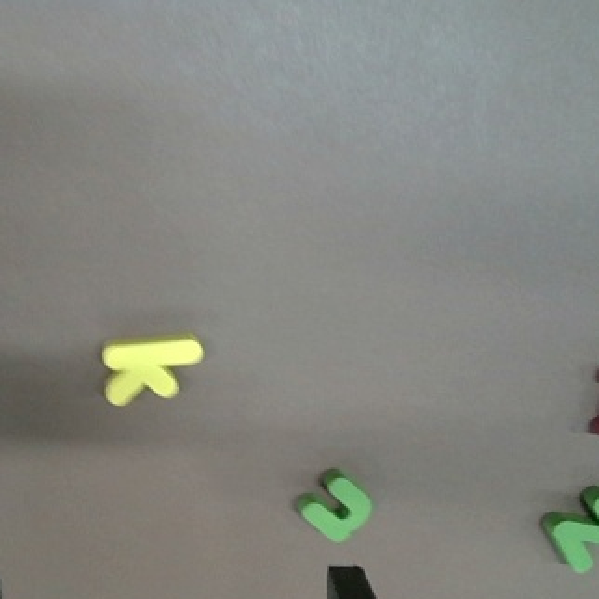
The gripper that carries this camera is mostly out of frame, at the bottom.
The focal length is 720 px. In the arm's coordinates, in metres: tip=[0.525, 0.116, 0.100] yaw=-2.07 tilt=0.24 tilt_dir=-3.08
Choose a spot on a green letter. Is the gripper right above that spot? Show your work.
Green letter: pixel (332, 506)
Where the gripper would land: (141, 402)
Offset right in the image ≈ 0.074 m
Offset up in the image ≈ -0.052 m
Image right, in the arm's axes = (cos(yaw), sin(yaw)) = (cos(-2.07), sin(-2.07)) = (-0.479, -0.878)
Image up, in the arm's axes = (-sin(yaw), cos(yaw)) = (0.878, -0.479)
Move = offset right · image right + offset up · image up = 0.074 · (-0.479, -0.878) + (-0.052) · (0.878, -0.479) = (-0.081, -0.040) m
Target = tip + move = (0.525, 0.116) + (-0.081, -0.040) = (0.444, 0.076) m
Distance to move = √((-0.081)² + (-0.040)²) = 0.090 m
Lined up (within 0.02 m)? 0.090 ≥ 0.02, so no
